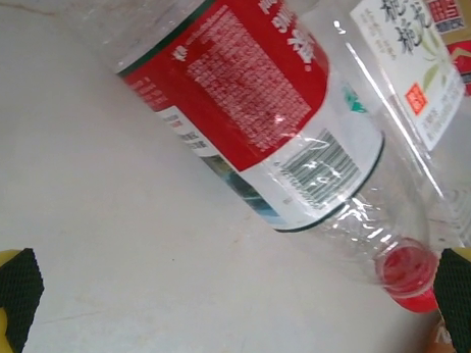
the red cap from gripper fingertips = 0.14 meters
